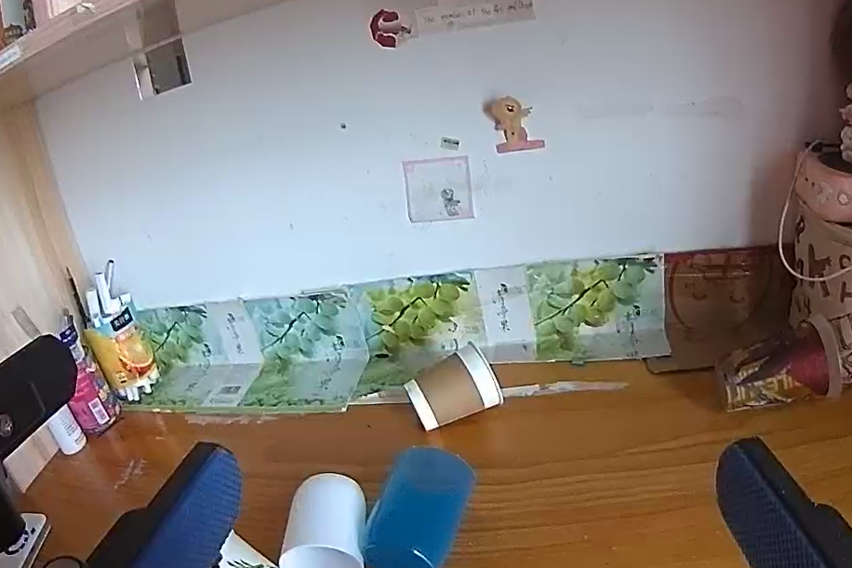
Looking at the gripper camera image, is the brown paper cup @ (452,387) wider than 6.6cm? Write 1 for yes and 0 for no. Answer: 1
In the photo, is the plain white cup @ (325,530) right or left of the dark printed cup @ (780,367)? Answer: Left
Moving the dark printed cup @ (780,367) toward the blue cup @ (419,513): is that a move to the left or to the right in this view? Answer: Left
State whether the brown paper cup @ (452,387) lies to the right or left of the dark printed cup @ (780,367) as seen in the image. Answer: Left
For the dark printed cup @ (780,367) to reach the blue cup @ (419,513), which vertical direction in the image does it need to move? Answer: Down
Tell me whether the brown paper cup @ (452,387) needs to go down or up in the image to reach the plain white cup @ (325,530). Answer: Down
